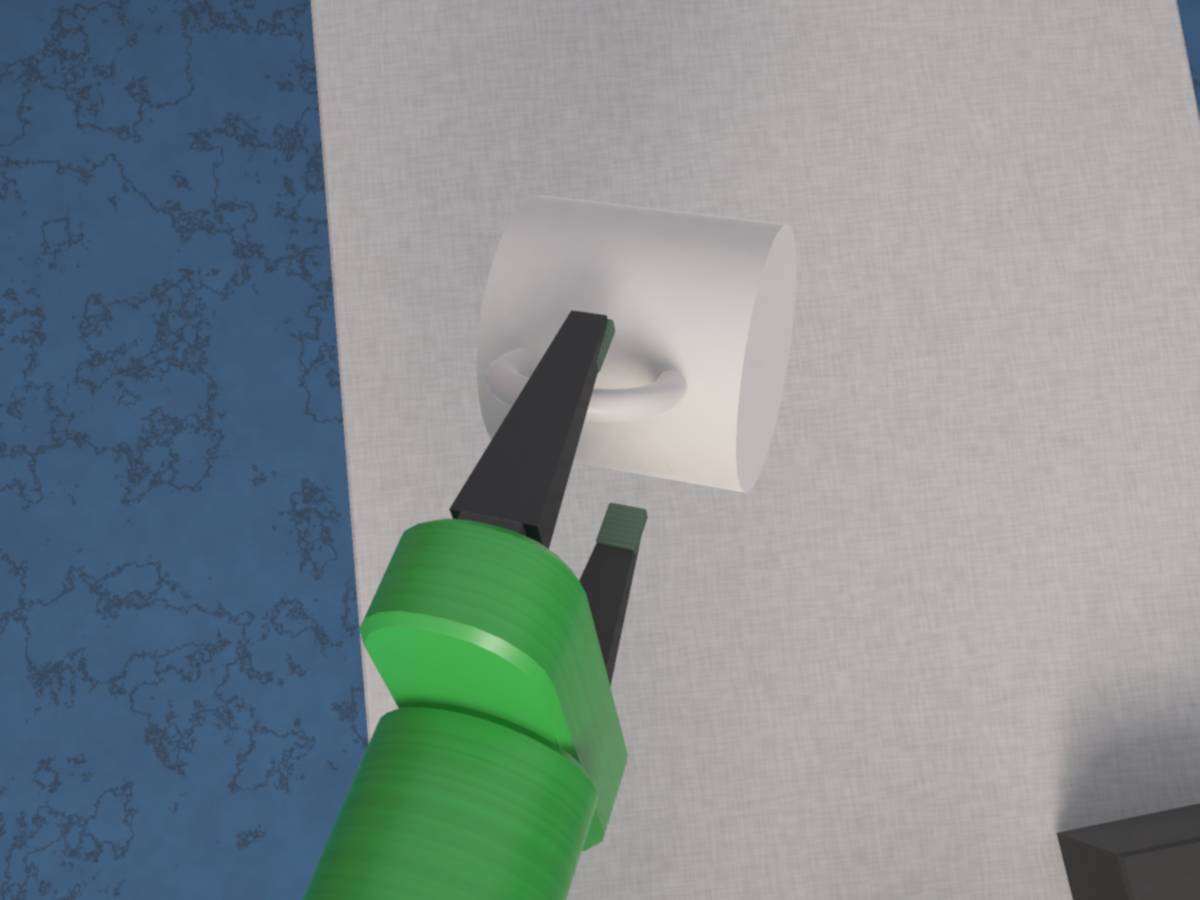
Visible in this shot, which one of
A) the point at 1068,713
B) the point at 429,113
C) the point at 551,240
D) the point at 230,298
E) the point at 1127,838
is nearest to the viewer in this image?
the point at 551,240

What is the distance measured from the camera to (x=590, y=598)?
449 millimetres

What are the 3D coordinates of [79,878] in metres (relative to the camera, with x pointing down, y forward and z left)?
(0.478, 1.482, 0.580)

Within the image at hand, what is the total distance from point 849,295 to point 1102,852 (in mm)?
336

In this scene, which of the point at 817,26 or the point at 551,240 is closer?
the point at 551,240

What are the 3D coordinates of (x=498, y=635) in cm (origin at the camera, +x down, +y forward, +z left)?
(4.3, 31.1, 2.4)

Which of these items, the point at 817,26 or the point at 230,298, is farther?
the point at 230,298

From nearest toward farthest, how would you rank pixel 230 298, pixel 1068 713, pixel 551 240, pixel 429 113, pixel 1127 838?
pixel 551 240 < pixel 1127 838 < pixel 1068 713 < pixel 429 113 < pixel 230 298

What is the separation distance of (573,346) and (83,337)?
4.445 ft

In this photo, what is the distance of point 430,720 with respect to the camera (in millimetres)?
342

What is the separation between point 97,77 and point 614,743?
58.86 inches

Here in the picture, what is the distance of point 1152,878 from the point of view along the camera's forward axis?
25.62 inches

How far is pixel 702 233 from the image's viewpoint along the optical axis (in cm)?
42.0

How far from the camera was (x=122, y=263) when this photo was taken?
1600 millimetres

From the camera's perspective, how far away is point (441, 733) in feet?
1.109

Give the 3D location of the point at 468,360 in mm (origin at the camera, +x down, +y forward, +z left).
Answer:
(-53, 785, 78)

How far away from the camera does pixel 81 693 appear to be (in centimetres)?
151.6

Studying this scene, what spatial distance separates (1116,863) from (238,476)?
1.141 metres

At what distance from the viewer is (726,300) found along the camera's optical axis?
403mm

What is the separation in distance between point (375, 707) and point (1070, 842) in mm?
389

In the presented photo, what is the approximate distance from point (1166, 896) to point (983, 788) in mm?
118

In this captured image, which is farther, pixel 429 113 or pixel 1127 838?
pixel 429 113

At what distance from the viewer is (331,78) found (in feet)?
2.668
